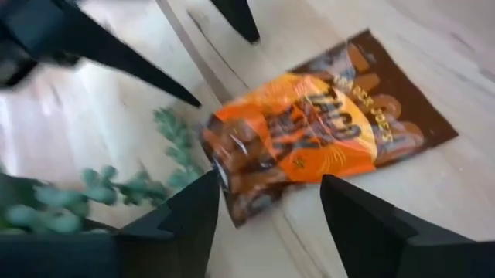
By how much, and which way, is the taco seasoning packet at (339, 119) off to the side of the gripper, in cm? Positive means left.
-4.1
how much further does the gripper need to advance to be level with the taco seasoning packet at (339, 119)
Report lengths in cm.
4.1
